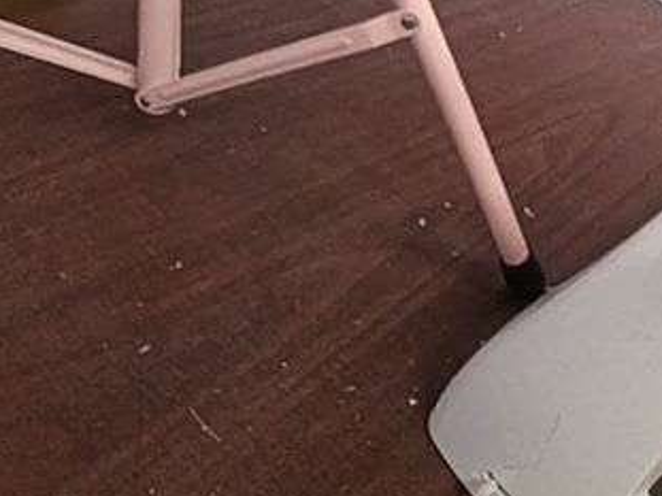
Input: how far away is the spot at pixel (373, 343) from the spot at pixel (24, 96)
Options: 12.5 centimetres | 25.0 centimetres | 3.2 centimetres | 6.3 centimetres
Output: 25.0 centimetres
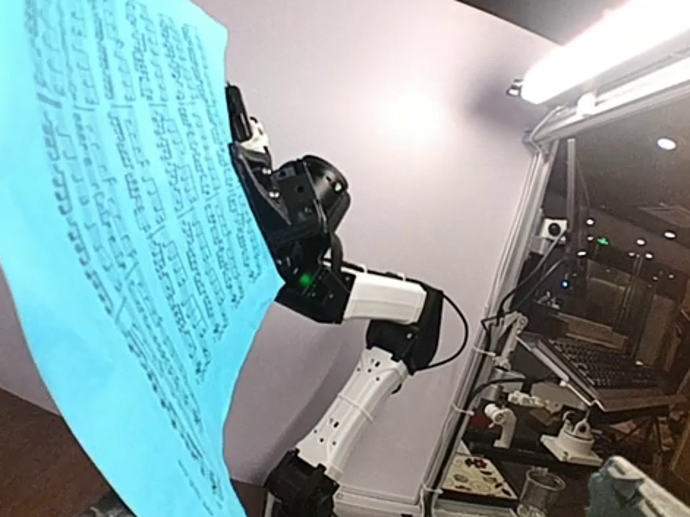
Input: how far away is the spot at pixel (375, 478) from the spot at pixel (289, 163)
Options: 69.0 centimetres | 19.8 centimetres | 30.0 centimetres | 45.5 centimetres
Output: 69.0 centimetres
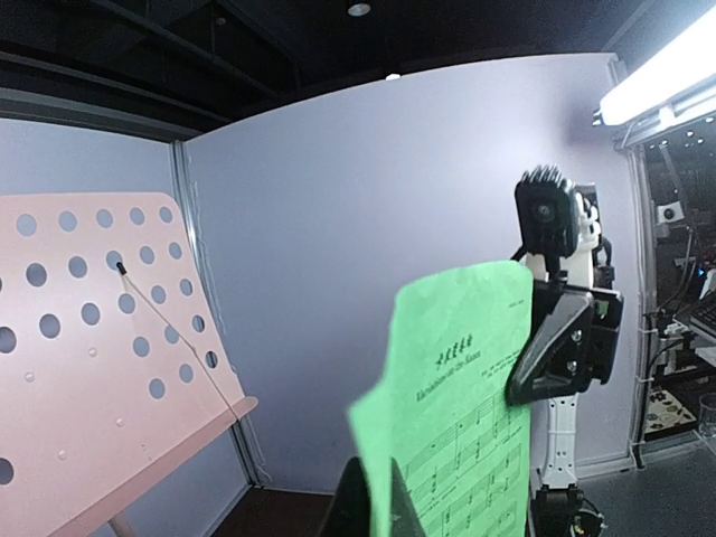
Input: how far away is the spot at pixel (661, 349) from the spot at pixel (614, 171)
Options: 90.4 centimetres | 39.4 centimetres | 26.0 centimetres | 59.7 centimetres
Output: 39.4 centimetres
